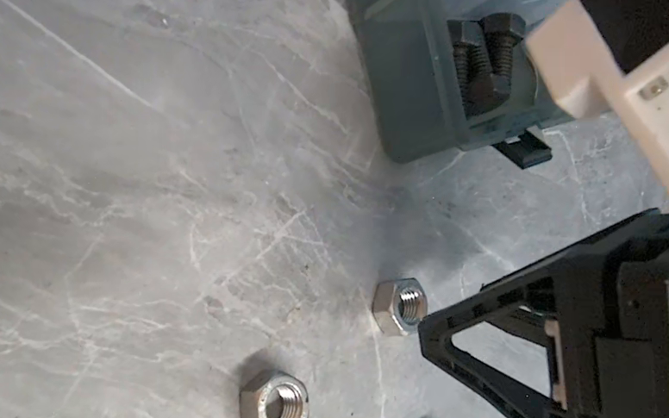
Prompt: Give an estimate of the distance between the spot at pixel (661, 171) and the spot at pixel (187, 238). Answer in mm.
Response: 154 mm

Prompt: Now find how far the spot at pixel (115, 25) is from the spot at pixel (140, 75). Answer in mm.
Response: 16 mm

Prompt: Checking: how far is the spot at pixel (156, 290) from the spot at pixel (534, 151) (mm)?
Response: 181 mm

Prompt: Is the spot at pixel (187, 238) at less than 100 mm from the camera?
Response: Nope

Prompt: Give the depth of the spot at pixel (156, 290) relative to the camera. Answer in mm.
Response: 196 mm

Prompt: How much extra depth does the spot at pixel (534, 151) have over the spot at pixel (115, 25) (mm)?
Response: 70 mm

